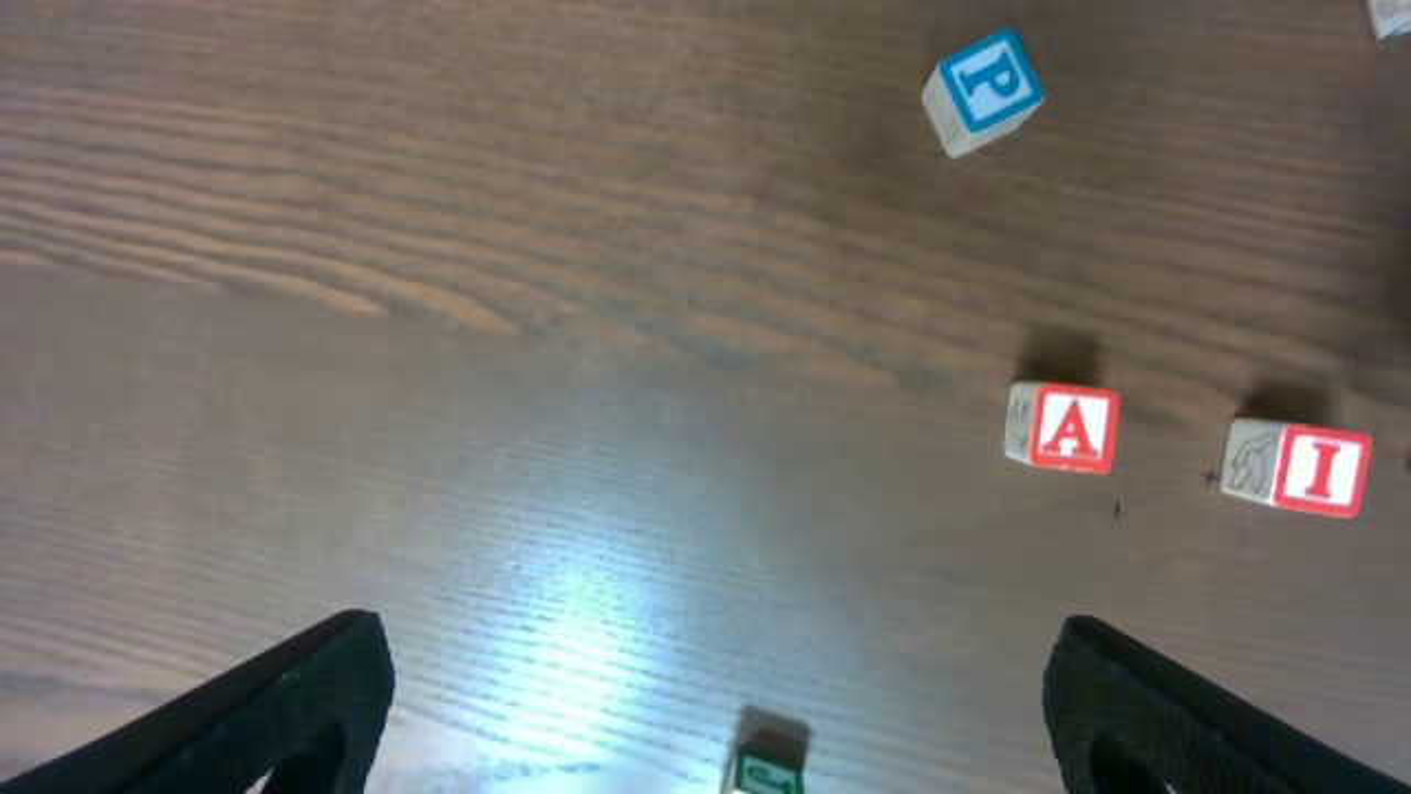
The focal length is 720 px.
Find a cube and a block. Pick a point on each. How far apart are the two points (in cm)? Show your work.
Cube: at (1061, 426), depth ≈ 25.9 cm
Block: at (1295, 464), depth ≈ 25.1 cm
Gap in the image plane ≈ 8.1 cm
Depth gap = 25.9 − 25.1 = 0.8 cm
Total distance = √(gap in the image plane² + depth gap²) = √(8.1² + 0.8²) = 8.1 cm
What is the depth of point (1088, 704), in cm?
8.5
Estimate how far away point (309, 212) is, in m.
0.311
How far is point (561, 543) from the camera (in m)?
0.307
